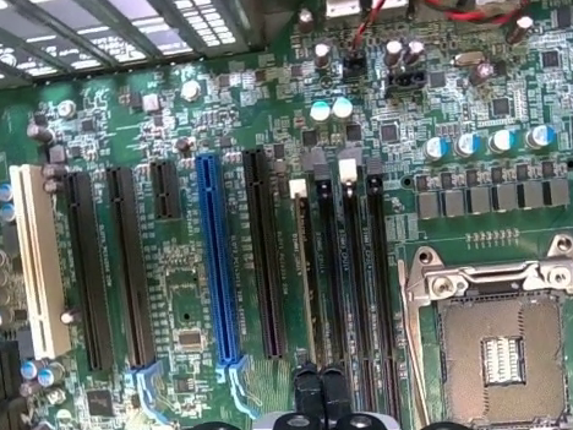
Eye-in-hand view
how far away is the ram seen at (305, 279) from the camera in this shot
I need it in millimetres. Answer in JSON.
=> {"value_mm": 202}
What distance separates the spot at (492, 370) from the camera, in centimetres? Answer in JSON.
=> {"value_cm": 20.0}
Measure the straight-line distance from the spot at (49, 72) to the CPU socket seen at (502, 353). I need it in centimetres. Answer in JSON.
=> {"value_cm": 22.9}
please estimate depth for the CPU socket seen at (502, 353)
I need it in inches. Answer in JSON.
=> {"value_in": 7.9}
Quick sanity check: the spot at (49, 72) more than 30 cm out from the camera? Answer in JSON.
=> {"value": false}
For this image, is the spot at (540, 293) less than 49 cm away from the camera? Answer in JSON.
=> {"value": true}
